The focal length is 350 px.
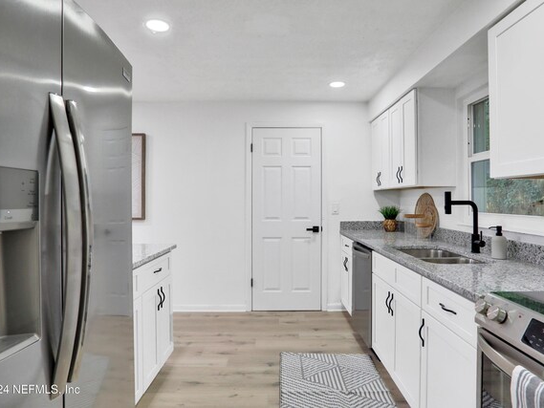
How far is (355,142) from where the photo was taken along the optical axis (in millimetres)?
4068

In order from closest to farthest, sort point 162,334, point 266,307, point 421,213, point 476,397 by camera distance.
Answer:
point 476,397, point 162,334, point 421,213, point 266,307

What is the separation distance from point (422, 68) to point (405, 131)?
22.8 inches

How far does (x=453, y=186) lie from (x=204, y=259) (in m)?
2.73

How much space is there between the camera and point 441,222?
3057 millimetres

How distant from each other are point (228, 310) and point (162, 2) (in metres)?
3.14

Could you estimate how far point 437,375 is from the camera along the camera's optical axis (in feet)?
5.34

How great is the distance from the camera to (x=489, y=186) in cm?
253

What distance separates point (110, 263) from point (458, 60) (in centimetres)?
236

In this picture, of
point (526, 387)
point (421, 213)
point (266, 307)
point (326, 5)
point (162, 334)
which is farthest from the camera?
point (266, 307)

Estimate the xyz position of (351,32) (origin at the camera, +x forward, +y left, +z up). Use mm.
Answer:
(2398, -552, 1189)

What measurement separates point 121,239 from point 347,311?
125 inches

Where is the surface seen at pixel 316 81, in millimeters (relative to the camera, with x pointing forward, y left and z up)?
(3385, -441, 1198)

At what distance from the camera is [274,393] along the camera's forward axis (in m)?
2.31

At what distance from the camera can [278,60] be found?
2894mm

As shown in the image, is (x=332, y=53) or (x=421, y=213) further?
(x=421, y=213)

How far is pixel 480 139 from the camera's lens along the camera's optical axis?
2.66 meters

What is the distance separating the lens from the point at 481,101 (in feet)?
8.60

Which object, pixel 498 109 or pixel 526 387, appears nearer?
pixel 526 387

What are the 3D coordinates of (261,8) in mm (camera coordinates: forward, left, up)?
(2106, 63, 1189)

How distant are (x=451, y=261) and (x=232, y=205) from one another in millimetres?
2466

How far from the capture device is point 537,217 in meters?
2.00

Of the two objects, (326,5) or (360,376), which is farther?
(360,376)
